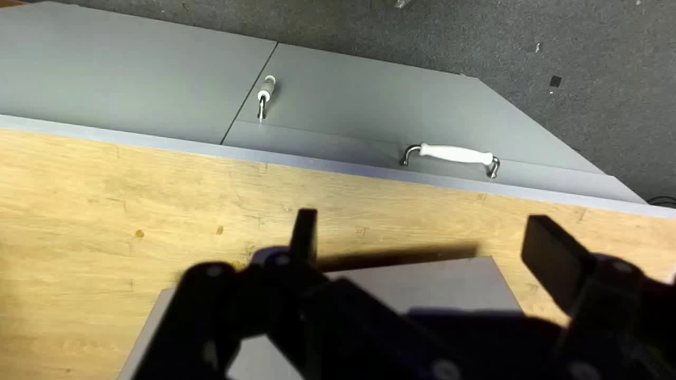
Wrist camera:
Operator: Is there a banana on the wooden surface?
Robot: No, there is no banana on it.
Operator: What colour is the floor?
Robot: The floor is dark grey.
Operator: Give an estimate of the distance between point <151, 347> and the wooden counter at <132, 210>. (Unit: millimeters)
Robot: Estimated: 438 millimetres.
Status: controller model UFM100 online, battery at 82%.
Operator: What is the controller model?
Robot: It's UFM100.
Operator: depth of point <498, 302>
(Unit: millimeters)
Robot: 408 millimetres, roughly.
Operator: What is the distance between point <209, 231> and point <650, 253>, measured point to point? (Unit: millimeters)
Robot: Best guess: 595 millimetres.
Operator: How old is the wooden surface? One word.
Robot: Unknown
